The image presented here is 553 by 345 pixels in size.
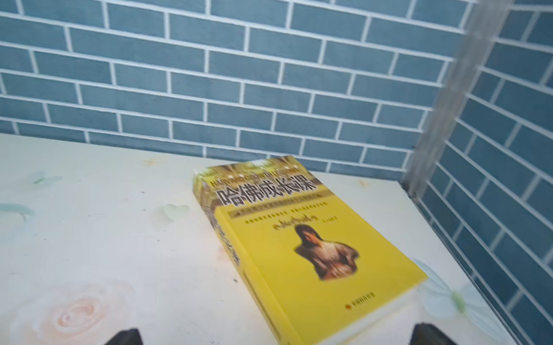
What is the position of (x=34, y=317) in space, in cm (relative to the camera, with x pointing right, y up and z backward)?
(-21.3, -11.9, -23.9)

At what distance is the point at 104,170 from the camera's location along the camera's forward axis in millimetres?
438

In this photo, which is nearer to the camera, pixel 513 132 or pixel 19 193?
pixel 19 193

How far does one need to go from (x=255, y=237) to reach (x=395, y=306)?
0.16m

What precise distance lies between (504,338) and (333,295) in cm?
20.3

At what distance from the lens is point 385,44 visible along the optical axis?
475 mm

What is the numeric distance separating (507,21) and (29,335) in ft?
2.22

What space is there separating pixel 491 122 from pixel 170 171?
51.3cm

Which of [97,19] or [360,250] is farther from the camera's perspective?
[97,19]

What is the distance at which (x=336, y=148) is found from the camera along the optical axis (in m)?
0.56

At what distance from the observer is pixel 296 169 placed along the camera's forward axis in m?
0.46

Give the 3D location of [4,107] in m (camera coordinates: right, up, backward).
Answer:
(-0.493, 0.109, -0.497)

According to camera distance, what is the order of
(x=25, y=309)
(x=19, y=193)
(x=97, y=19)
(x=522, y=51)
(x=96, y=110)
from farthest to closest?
(x=96, y=110), (x=97, y=19), (x=522, y=51), (x=19, y=193), (x=25, y=309)

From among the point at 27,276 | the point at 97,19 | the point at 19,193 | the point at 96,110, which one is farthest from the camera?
the point at 96,110

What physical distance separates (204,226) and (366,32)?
1.249 feet

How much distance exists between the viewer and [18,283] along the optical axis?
10.30 inches

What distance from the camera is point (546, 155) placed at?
367 mm

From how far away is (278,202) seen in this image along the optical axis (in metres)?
0.38

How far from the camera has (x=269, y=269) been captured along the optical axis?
0.921ft

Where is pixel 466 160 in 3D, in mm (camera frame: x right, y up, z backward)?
(320, 19, -486)

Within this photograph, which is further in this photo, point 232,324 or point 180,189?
point 180,189

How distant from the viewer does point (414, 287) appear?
29.7 cm

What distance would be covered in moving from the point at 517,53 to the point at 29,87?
0.78m
